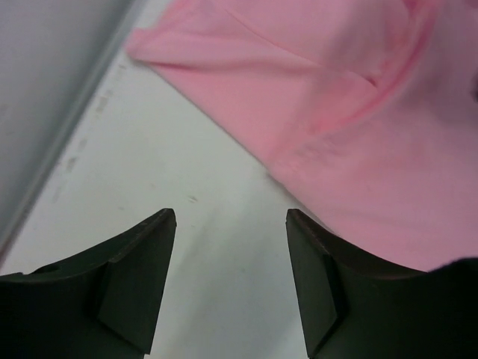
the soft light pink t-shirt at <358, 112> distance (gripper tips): 6 in
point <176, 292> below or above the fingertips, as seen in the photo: below
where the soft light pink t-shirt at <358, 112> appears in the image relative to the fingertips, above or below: above
